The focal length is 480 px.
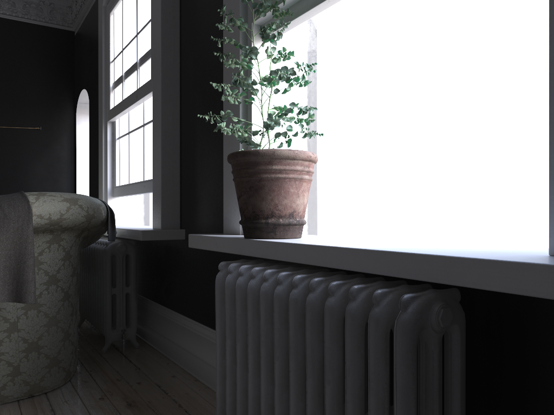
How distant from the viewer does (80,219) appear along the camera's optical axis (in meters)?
2.67

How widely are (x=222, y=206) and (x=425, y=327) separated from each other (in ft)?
5.84

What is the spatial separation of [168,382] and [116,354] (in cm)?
79

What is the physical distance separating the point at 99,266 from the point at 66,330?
0.86 meters

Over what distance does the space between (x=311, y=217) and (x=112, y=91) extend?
2.88m

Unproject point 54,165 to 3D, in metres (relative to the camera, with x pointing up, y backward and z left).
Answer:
(0.56, -6.44, 2.98)

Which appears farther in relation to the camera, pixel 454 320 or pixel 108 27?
pixel 108 27

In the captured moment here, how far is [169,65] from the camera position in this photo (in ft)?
10.7

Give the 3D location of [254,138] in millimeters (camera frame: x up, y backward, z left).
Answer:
(322, -2254, 104)

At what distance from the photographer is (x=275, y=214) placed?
1849 millimetres

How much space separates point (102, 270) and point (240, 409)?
219 centimetres

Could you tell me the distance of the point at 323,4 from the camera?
1907mm

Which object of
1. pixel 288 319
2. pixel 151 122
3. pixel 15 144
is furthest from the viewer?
pixel 15 144

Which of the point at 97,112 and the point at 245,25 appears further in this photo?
the point at 97,112

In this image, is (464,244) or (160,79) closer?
(464,244)

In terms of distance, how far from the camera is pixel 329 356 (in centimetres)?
131

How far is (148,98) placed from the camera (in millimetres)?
3670

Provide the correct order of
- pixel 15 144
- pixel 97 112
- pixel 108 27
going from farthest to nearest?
pixel 15 144, pixel 97 112, pixel 108 27

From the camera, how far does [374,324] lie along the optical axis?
3.84 ft

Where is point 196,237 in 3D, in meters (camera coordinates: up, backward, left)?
(-0.15, -2.31, 0.39)

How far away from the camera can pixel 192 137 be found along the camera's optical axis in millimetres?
3119

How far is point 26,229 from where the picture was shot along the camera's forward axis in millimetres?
2400

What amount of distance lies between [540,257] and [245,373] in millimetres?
1110
